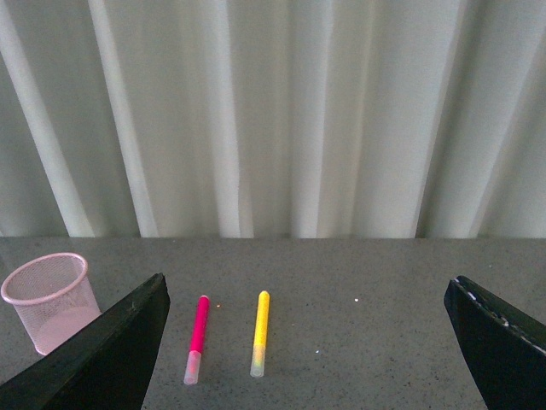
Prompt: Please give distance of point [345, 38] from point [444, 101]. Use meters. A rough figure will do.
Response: It's about 0.19m.

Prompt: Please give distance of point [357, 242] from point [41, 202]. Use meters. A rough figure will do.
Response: It's about 0.62m.

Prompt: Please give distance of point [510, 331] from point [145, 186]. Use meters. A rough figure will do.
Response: It's about 0.60m.

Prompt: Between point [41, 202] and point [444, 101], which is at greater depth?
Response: The farther one is point [41, 202].

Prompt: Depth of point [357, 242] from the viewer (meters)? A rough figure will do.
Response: 0.64m, roughly.

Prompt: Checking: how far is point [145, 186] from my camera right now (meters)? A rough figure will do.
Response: It's roughly 0.60m from the lens.

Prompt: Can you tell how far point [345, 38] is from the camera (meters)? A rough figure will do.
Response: I'd estimate 0.50m.

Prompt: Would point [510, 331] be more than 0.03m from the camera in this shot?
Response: yes

